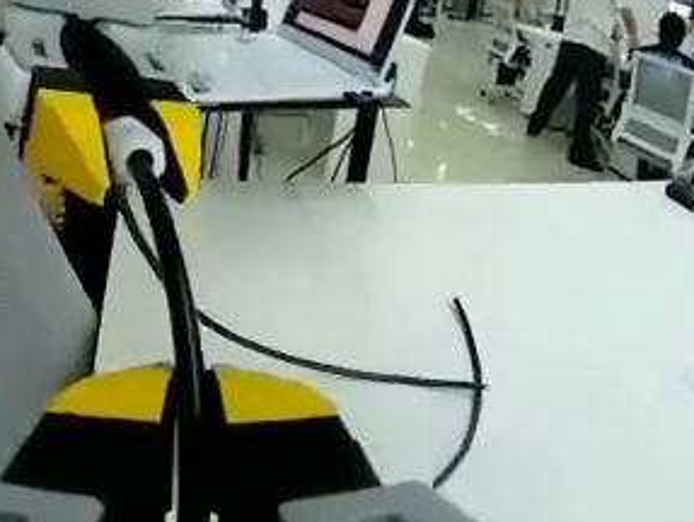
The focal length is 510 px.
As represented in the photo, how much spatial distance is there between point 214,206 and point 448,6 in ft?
17.14

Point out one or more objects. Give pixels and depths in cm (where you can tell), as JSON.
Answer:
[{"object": "gland", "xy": [139, 148], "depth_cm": 15.6}, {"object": "cable", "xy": [184, 332]}]

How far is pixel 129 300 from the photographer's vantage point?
1.384ft

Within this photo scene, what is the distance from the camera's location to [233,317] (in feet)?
1.44

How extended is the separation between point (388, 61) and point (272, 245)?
256mm

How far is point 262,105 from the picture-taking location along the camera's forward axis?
53.1 cm

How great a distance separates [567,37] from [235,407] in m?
3.55

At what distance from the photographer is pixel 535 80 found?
3.59 m

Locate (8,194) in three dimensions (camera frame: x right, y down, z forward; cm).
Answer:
(-23.5, -3.9, 29.9)

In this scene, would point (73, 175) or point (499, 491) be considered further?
point (499, 491)

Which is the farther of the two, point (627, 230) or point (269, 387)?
point (627, 230)

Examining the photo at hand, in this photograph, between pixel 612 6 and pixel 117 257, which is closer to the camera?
pixel 117 257

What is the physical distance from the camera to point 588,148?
124.17 inches

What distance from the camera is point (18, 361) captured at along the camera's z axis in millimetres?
284

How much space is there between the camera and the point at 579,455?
368mm

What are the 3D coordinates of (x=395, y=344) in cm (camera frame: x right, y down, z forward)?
(4.5, 7.4, 45.2)

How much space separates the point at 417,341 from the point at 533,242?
28.5 centimetres

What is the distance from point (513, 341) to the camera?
1.580 ft
